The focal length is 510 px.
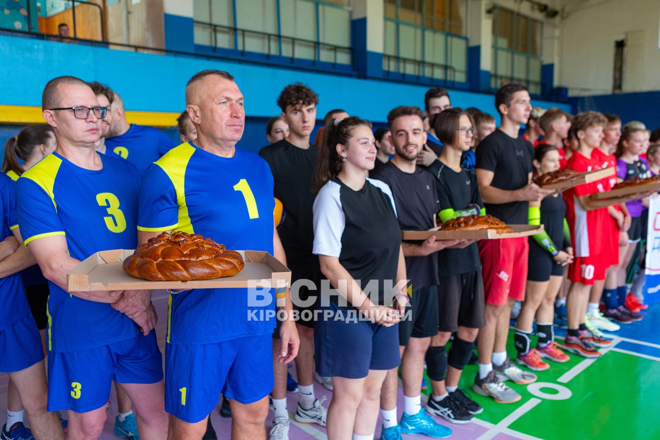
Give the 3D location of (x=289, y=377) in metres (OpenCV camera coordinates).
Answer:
(-0.31, 1.22, 3.95)

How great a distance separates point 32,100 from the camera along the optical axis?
22.5ft

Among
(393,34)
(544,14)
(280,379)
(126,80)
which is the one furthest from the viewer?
(544,14)

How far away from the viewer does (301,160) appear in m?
3.40

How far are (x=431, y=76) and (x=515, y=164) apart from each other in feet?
43.1

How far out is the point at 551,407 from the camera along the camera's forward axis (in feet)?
11.6

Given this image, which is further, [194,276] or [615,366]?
[615,366]

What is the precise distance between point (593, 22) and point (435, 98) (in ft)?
62.8

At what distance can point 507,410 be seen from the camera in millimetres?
3498

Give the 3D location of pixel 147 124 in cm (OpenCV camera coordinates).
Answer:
(-283, -149, 791)

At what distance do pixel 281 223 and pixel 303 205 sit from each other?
0.61 feet

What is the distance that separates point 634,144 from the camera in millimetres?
5379

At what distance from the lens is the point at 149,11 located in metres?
9.30

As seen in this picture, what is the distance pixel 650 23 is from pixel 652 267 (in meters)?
16.7

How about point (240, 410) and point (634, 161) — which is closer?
point (240, 410)

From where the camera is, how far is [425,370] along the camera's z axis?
4.18m

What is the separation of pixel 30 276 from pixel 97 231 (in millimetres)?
1347

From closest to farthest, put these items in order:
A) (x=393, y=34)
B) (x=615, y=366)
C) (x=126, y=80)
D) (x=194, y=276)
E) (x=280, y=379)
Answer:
(x=194, y=276) → (x=280, y=379) → (x=615, y=366) → (x=126, y=80) → (x=393, y=34)

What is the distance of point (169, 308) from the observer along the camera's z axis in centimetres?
213

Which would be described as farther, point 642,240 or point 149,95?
point 149,95

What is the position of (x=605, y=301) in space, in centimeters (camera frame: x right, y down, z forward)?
(310, 91, 573)

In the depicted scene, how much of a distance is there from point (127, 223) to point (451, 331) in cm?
206

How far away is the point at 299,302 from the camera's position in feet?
10.9
